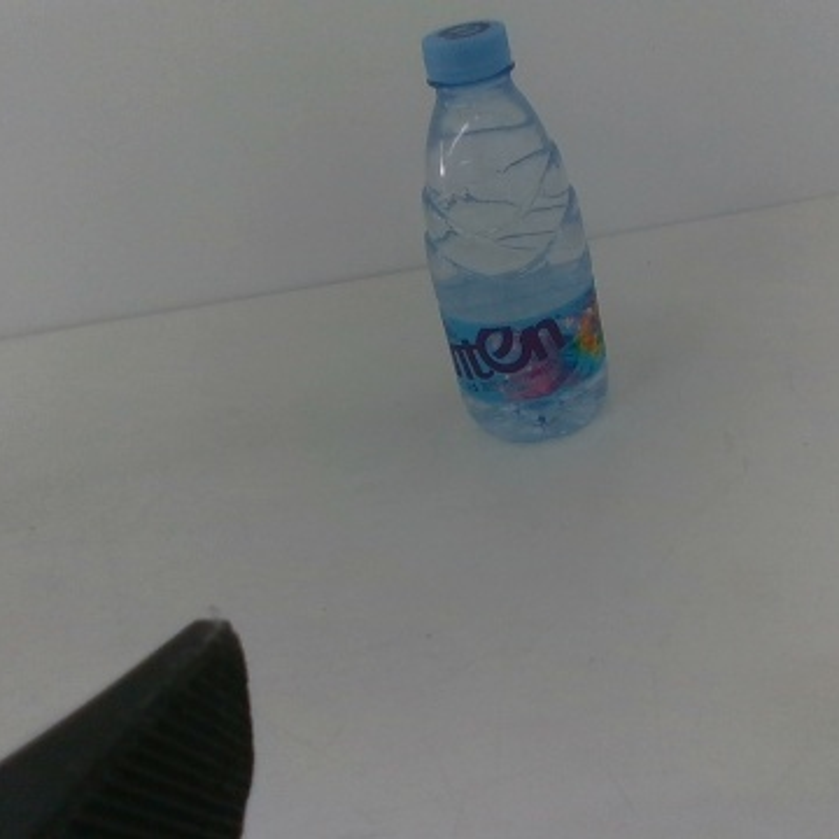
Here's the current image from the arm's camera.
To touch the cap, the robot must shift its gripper 2.3 centimetres to the left, 6.2 centimetres up and 30.0 centimetres forward.
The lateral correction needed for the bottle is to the left.
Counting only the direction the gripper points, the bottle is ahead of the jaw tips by 30.7 centimetres.
